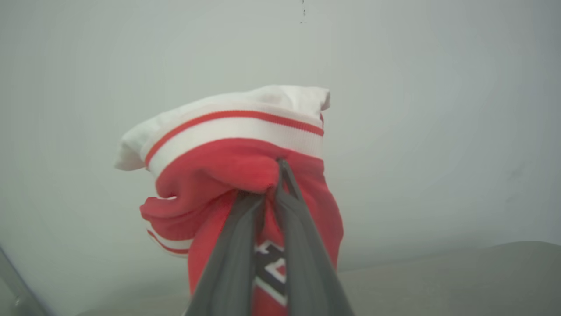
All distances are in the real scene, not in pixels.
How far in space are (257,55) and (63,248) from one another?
67.8 cm

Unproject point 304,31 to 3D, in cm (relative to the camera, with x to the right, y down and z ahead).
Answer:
(5.0, -23.1, 41.1)

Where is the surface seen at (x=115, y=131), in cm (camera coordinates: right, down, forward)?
(-34.0, -4.2, 43.8)

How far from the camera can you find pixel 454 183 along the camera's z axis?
541 mm

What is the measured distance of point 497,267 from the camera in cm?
43.2

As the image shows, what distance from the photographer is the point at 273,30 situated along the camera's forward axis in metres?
0.406

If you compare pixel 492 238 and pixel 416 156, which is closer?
pixel 416 156

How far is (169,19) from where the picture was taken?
1.270 ft

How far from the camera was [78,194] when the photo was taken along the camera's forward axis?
0.474 m

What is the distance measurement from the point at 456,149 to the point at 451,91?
146mm

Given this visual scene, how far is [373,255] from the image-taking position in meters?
0.589

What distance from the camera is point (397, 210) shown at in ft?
1.803

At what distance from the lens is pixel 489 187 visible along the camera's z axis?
1.820 feet

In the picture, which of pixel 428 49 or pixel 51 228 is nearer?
pixel 428 49

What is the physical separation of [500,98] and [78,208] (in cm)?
103.3

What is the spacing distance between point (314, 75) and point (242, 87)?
148 mm

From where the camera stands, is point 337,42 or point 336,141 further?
point 336,141
